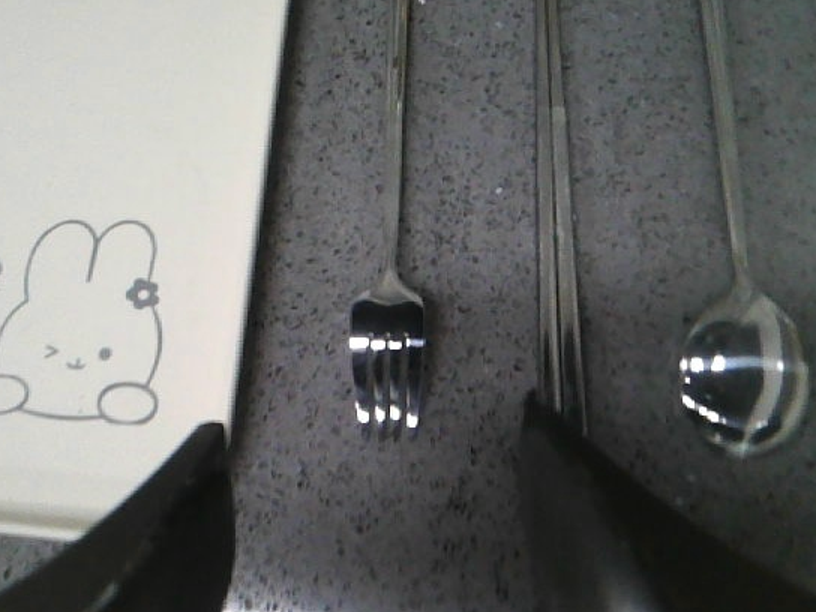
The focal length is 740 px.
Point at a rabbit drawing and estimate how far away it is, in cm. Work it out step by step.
Position in the image: (77, 347)
Endpoints: (61, 417), (74, 221)
Size in pixels = √((74 − 61)² + (417 − 221)²) = 196 px
True size ≈ 7.1 cm
Depth = focal length × true size ÷ size in pixels = 740 × 7.1 ÷ 196 = 26.8 cm
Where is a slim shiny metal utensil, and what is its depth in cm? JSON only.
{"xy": [561, 342], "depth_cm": 23.8}
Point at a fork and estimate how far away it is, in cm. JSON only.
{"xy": [387, 342], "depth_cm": 23.4}
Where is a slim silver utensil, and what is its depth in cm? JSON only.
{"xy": [744, 372], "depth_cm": 22.9}
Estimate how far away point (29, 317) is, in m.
0.26
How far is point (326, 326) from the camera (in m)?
0.25
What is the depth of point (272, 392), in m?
0.25
